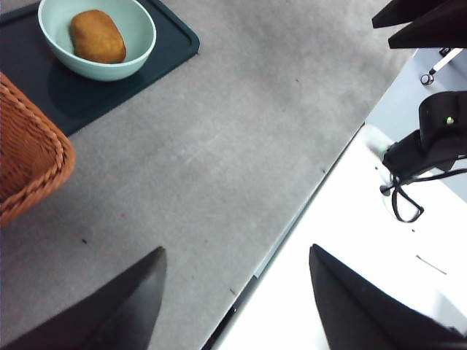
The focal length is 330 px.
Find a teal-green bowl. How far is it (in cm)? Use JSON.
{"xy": [139, 55], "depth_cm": 40.5}
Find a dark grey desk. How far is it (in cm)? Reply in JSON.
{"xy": [205, 161], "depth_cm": 41.4}
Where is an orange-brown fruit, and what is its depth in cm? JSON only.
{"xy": [98, 35], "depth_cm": 37.3}
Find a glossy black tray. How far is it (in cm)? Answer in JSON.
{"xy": [168, 44], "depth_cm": 47.0}
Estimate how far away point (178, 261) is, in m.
0.350
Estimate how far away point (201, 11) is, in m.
0.528
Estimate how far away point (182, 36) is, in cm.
48.5
